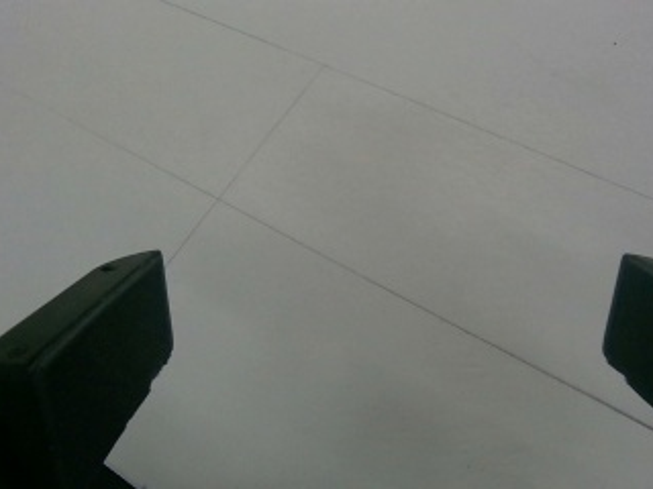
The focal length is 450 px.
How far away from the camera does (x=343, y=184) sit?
204 millimetres

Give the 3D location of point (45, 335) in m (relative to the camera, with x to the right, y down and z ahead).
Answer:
(-0.039, 0.013, 0.063)

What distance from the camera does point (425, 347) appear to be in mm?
172

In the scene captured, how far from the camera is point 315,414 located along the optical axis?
166 mm

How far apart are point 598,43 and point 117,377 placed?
267mm

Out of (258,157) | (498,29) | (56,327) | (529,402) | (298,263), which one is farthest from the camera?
(498,29)

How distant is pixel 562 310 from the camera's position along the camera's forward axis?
0.567 ft

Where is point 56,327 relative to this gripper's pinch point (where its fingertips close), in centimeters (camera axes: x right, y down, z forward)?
(-5.2, 0.5, -4.7)

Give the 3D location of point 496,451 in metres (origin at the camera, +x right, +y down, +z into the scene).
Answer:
(0.061, 0.074, 0.155)

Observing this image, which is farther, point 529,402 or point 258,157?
point 258,157

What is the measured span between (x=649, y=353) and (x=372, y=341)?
10.6cm

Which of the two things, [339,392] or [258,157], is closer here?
[339,392]

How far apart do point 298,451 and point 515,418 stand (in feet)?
0.26

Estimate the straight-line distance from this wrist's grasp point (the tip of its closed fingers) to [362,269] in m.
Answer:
0.07

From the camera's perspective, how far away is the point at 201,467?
162 mm

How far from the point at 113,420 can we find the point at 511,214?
0.17 metres

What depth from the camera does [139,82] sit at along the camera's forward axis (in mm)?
239

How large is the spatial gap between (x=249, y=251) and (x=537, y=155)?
0.14 m

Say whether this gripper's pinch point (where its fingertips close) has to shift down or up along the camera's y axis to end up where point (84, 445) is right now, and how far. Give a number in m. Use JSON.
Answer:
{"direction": "down", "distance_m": 0.023}

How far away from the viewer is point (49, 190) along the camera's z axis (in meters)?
0.22

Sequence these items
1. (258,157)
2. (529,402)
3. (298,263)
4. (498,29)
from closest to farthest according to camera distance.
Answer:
1. (529,402)
2. (298,263)
3. (258,157)
4. (498,29)

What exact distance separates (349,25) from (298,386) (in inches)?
7.58

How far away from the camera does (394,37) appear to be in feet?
0.78

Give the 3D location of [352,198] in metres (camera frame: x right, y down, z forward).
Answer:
(0.012, -0.021, 0.201)

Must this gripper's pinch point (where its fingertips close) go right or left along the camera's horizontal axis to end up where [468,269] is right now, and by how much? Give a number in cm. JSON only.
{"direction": "right", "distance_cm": 4.6}

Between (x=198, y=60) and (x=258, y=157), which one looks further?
(x=198, y=60)

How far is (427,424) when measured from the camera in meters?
0.16
